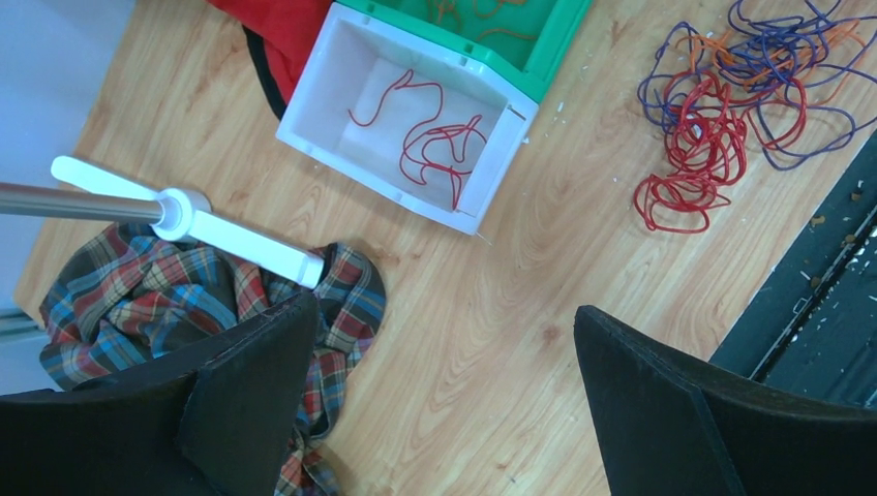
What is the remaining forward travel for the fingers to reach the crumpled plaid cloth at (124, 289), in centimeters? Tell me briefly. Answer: About 16.3 centimeters along the axis.
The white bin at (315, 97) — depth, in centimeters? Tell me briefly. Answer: 37.8 centimeters or so.
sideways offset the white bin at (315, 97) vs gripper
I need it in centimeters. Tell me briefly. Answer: Should be 11.5 centimeters to the left.
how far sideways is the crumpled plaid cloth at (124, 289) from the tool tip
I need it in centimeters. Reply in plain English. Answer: For the crumpled plaid cloth at (124, 289): 31.8 centimeters to the left.
